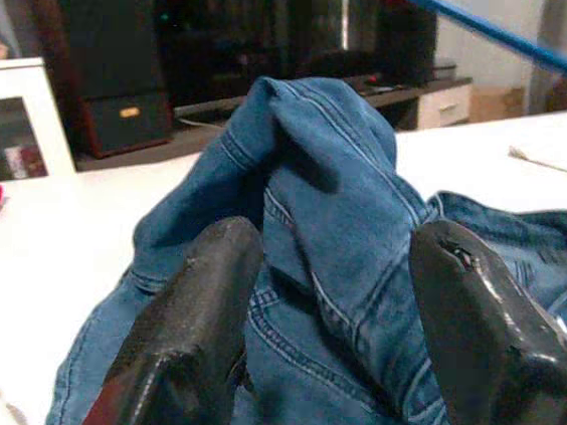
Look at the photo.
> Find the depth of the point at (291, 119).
8.8 inches
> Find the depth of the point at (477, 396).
2.6 inches
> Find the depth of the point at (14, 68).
35.1 inches
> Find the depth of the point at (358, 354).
6.8 inches
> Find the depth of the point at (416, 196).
7.0 inches
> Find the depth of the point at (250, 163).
10.0 inches
